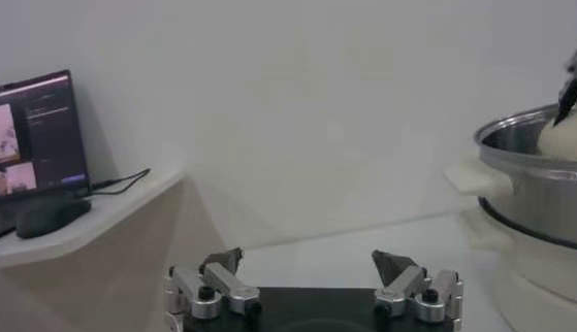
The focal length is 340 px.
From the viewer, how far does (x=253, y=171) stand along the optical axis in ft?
2.383

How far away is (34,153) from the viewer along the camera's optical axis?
727 millimetres

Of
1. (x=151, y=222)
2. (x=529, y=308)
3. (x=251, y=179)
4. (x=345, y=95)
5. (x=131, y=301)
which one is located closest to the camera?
(x=529, y=308)

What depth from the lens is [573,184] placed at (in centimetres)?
25.5

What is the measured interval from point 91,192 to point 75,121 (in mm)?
153

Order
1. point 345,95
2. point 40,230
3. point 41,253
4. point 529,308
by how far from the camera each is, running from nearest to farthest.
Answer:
point 529,308, point 41,253, point 40,230, point 345,95

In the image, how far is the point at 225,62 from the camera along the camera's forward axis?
2.250 ft

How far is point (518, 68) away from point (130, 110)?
2.550 feet

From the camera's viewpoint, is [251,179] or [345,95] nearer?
[345,95]

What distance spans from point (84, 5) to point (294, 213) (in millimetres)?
606

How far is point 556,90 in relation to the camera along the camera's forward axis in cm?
62.2

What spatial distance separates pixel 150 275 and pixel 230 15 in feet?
2.013

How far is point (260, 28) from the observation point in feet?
2.177

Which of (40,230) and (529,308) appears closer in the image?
(529,308)

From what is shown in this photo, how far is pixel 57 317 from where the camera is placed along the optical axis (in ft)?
2.862

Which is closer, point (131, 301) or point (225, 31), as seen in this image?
point (225, 31)

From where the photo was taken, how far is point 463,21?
0.617 meters

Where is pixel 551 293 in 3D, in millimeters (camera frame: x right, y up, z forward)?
(244, -118, 303)

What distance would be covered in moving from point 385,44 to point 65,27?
651 millimetres

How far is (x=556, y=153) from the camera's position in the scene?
0.384 m

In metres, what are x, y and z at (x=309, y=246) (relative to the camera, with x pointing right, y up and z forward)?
(0.043, -0.167, 0.699)

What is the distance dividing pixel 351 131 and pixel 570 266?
45.0 cm

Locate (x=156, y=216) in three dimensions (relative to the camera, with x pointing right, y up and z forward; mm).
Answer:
(-301, -114, 777)
